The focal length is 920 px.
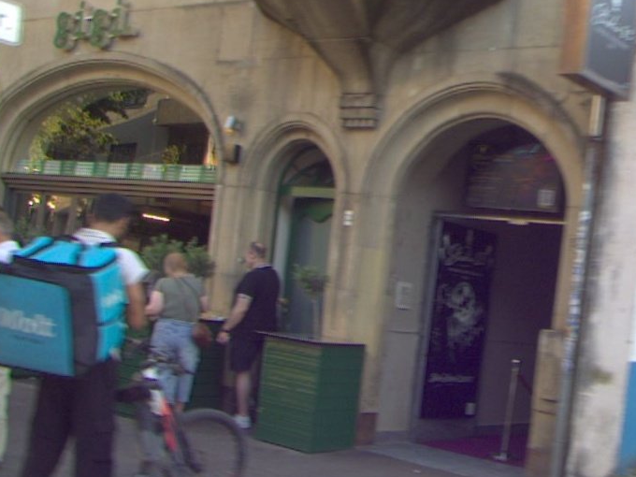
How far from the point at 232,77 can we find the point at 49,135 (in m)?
4.44

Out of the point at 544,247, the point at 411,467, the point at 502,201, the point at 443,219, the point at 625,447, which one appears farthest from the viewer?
the point at 544,247

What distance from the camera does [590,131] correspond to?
7.53 meters

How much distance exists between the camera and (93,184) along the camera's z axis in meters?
12.4

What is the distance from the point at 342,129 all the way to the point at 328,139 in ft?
0.61

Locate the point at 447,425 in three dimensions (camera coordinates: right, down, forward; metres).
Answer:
(1.37, 1.92, 9.80)

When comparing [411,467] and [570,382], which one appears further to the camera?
[411,467]

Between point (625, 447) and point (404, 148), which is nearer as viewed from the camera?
point (625, 447)

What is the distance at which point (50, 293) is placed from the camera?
4.32 m

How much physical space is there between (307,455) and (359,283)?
5.53ft

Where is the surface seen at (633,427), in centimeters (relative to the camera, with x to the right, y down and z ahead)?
(252, 146, 706)

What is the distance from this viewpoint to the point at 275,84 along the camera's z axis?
1011cm

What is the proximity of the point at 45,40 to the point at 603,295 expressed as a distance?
8.52m

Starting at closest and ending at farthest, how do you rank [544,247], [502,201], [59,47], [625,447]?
[625,447] < [502,201] < [544,247] < [59,47]

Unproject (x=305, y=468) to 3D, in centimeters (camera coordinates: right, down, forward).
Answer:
(-10, 183, 774)

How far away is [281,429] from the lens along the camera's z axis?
28.5 ft

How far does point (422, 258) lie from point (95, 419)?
5.29 meters

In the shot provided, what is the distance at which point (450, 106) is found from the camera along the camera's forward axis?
8.73m

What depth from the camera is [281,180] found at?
10.4 m

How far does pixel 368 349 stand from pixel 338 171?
1.74 m

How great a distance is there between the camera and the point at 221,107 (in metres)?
10.6

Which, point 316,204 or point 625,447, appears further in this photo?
point 316,204

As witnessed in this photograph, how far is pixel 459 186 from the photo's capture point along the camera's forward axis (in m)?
9.94
